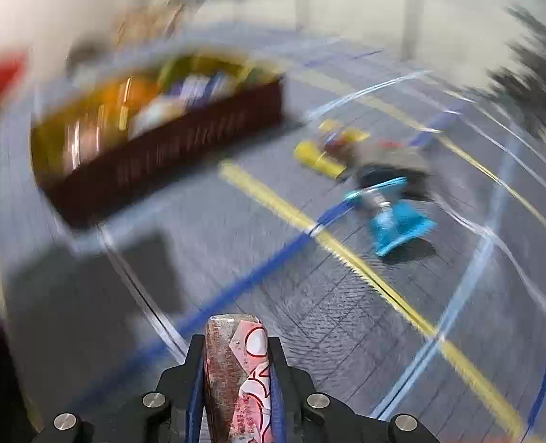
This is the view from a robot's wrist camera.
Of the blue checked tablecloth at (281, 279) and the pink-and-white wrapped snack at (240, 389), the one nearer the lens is the pink-and-white wrapped snack.
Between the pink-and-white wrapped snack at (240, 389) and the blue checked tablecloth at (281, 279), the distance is 8.9 centimetres.
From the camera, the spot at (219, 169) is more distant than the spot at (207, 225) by 4.0 centimetres.
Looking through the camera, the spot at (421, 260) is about 18.4 centimetres away.
